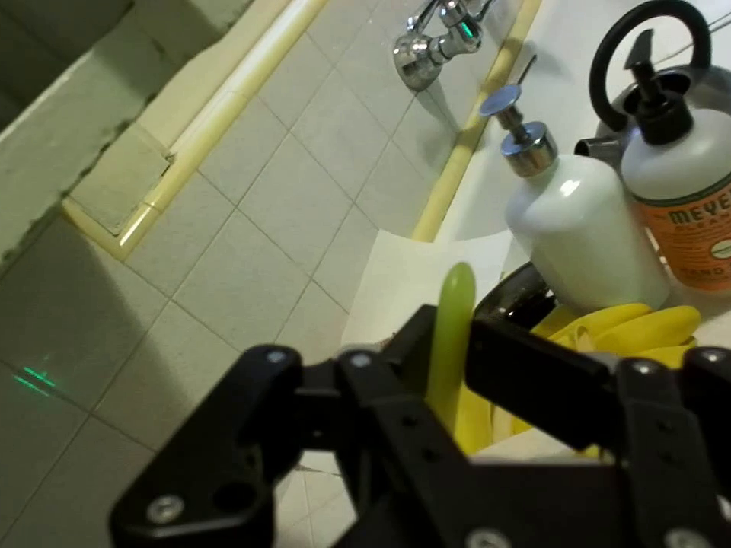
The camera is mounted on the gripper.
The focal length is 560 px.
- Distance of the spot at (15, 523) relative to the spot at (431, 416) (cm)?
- I'd say 39.9 cm.
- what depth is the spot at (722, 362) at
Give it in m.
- Roughly 0.118 m from the viewpoint.
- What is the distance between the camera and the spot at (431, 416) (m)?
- 0.099 m or so.
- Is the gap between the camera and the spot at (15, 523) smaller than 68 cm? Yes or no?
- Yes
